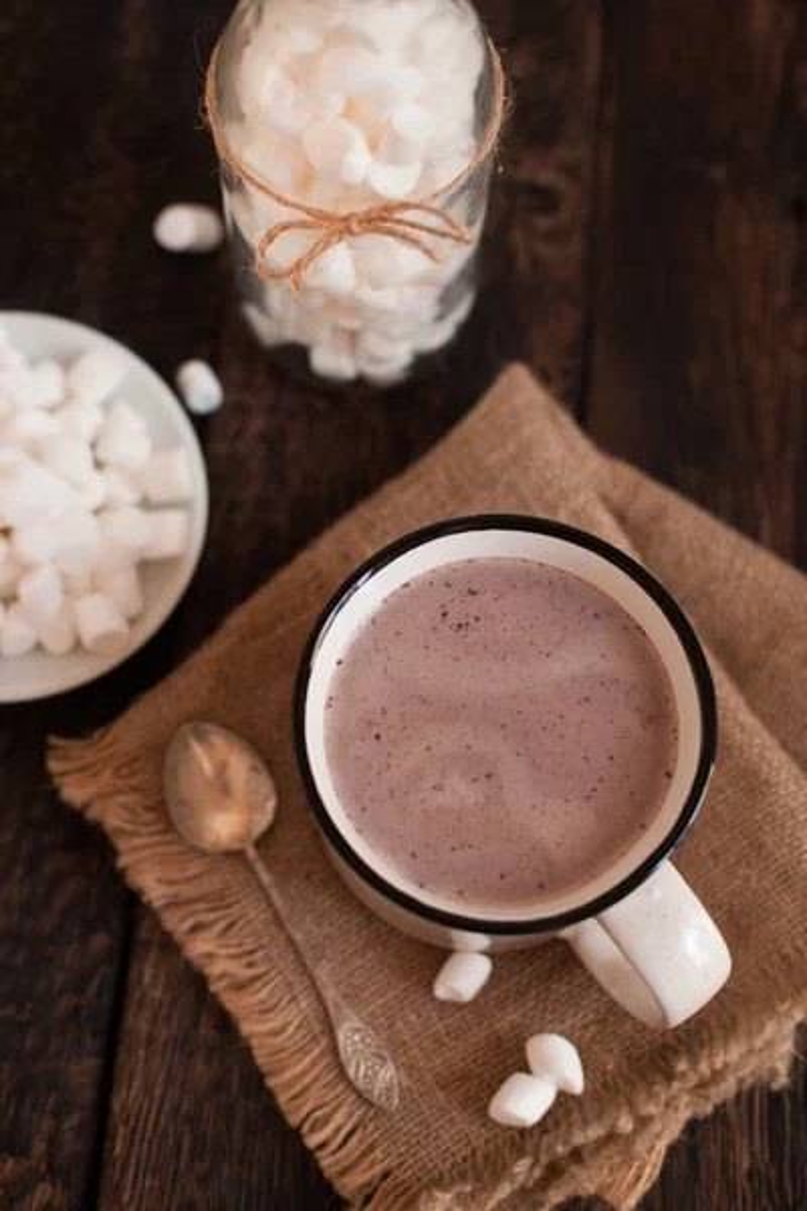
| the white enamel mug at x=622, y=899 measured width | 9 cm. |
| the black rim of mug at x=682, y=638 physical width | 9 cm. |
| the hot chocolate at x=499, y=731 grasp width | 7 cm. |
